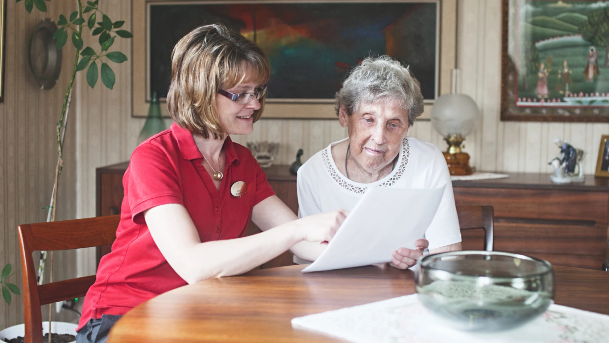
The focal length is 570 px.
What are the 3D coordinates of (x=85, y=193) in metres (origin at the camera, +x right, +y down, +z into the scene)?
(-1.42, 0.14, 3.68)

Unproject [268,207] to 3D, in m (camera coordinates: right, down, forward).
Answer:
(-0.11, 0.11, 1.74)

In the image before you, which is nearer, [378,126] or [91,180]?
[378,126]

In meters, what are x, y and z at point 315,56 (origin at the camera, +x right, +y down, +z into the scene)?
(0.06, -0.70, 3.46)

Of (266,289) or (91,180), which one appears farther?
(91,180)

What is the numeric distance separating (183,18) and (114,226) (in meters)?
2.12

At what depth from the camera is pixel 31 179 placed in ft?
9.82

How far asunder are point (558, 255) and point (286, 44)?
1.92 m

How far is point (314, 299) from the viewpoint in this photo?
3.76 feet

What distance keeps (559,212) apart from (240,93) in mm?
1921

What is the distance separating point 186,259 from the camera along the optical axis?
4.19 ft

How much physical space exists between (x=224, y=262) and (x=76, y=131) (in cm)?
274

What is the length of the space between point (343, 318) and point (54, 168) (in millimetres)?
2681

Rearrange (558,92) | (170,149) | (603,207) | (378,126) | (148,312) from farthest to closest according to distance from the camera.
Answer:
(558,92) > (603,207) > (378,126) > (170,149) > (148,312)

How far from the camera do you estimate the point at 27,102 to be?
2906 mm

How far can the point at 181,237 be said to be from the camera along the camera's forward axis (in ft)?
4.25

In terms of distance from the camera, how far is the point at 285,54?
3.47 metres

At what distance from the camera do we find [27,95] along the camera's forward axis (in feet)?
9.52

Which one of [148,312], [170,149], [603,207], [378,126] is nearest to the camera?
[148,312]

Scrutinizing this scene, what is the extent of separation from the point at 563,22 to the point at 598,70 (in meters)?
0.33

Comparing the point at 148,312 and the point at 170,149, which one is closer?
the point at 148,312

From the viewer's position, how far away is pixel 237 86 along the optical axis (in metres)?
1.59

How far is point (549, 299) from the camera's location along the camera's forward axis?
0.89m
